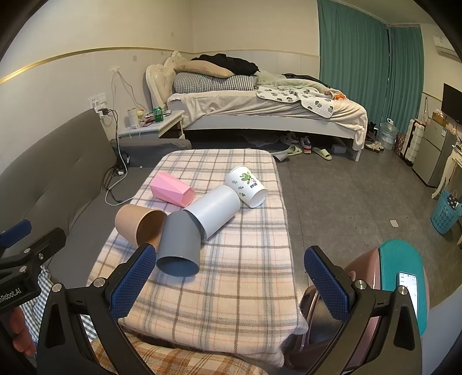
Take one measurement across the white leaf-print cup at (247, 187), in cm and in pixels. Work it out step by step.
Real span ≈ 10.2 cm
Edge pixels: (230, 170), (262, 202)
Span in the image = √((262 − 230)² + (202 − 170)²) = 45 px
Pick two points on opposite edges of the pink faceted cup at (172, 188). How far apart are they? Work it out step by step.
Real span ≈ 6.2 cm
Edge pixels: (166, 202), (178, 178)
Span in the image = √((178 − 166)² + (202 − 178)²) = 27 px
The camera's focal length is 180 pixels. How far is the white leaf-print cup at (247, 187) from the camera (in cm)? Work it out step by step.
Depth = focal length × real span ÷ span in the image = 180 × 10.2 ÷ 45 = 40.8 cm
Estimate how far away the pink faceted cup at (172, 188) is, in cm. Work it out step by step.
Depth = focal length × real span ÷ span in the image = 180 × 6.2 ÷ 27 = 41.3 cm
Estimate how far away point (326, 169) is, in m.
1.438
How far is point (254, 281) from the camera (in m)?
0.264
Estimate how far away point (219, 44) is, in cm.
211.4
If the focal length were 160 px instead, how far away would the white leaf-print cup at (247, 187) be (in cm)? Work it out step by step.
Depth = focal length × real span ÷ span in the image = 160 × 10.2 ÷ 45 = 36.3 cm
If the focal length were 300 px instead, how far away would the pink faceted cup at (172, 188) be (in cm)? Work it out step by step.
Depth = focal length × real span ÷ span in the image = 300 × 6.2 ÷ 27 = 68.9 cm
